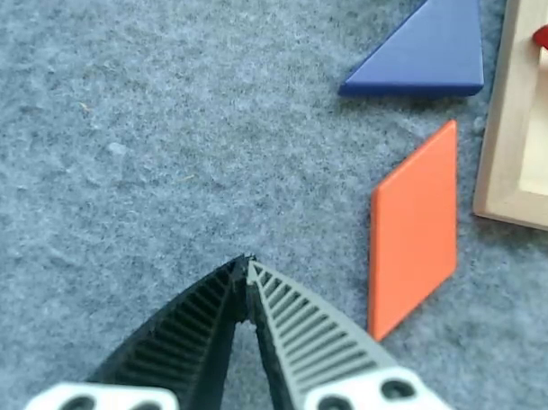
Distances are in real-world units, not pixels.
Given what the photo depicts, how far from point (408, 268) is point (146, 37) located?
0.382 feet

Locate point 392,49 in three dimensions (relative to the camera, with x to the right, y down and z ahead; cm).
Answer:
(3.8, -5.0, 13.2)

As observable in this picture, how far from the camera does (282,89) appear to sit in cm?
14.0

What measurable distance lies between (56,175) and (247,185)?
6.4 cm

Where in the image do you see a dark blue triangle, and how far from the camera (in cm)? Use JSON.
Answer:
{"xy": [432, 51], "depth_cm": 13.2}

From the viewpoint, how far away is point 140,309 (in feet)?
0.433

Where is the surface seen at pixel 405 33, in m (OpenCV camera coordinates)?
(0.042, -0.055, 0.132)

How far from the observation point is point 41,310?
13.1 centimetres

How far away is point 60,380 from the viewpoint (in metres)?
0.129

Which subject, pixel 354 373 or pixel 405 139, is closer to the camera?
pixel 354 373

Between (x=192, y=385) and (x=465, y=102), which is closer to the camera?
(x=192, y=385)

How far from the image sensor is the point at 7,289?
0.131 m

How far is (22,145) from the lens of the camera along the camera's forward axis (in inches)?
5.37

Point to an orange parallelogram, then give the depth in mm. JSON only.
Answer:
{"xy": [414, 230], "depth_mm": 127}

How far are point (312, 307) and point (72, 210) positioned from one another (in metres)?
0.087

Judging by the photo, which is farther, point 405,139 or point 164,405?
point 405,139

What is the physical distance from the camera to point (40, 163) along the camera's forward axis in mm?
136

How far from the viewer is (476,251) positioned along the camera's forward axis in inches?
5.34

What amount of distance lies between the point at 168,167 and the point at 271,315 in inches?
2.54
